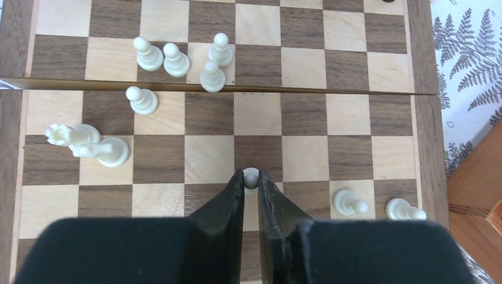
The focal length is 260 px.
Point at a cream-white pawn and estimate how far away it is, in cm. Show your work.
Position in the image: (150, 56)
Edges: (133, 46), (161, 65)
Span in pixels = √((161 - 133)² + (65 - 46)²) = 34 px
Actual span ≈ 2.0 cm
Depth = focal length × actual span / span in pixels = 260 × 2.0 / 34 = 15.3 cm
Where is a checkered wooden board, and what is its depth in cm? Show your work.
Position in the image: (328, 44)
Edges: (33, 46), (409, 46)
Span in pixels = 409 - 33 = 376 px
Actual span ≈ 24.9 cm
Depth = focal length × actual span / span in pixels = 260 × 24.9 / 376 = 17.2 cm
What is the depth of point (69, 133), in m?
0.127
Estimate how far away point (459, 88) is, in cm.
21.3
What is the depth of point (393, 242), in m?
0.032
